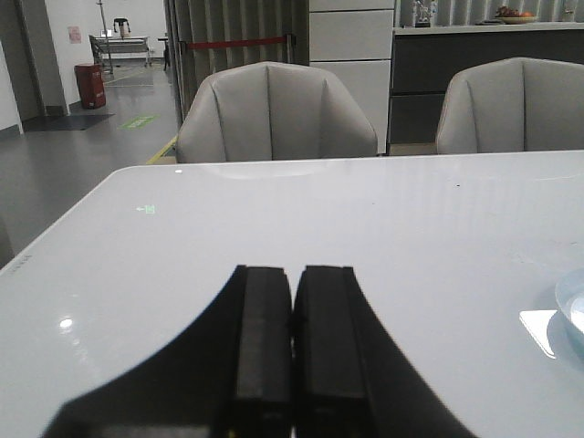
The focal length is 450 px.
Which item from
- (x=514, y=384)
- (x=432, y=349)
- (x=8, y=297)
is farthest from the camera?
(x=8, y=297)

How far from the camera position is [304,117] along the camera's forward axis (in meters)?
1.16

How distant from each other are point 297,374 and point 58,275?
1.727 feet

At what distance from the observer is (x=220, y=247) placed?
0.57 m

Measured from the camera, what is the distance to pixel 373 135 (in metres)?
1.09

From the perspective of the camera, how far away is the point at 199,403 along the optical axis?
0.07m

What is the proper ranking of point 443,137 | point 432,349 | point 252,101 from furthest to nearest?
1. point 252,101
2. point 443,137
3. point 432,349

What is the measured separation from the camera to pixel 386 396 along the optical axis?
7.1 centimetres

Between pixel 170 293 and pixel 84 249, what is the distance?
181 millimetres

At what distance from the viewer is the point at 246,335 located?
8.6 centimetres

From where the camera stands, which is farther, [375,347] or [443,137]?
[443,137]

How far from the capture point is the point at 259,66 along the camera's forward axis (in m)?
1.19

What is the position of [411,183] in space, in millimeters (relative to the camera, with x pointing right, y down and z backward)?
(203, -26, -770)

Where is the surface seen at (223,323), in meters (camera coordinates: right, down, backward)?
(-0.013, 0.024, -0.086)

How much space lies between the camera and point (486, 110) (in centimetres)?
106.7

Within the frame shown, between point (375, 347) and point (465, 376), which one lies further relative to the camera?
point (465, 376)

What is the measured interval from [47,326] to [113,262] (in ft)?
0.41

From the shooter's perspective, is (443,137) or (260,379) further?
(443,137)

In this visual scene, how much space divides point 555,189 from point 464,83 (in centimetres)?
44.4

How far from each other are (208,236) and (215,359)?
1.768 feet

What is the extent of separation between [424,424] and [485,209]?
641 mm

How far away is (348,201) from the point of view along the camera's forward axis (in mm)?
705

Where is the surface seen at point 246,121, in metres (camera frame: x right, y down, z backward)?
(-0.118, -0.198, -1.152)
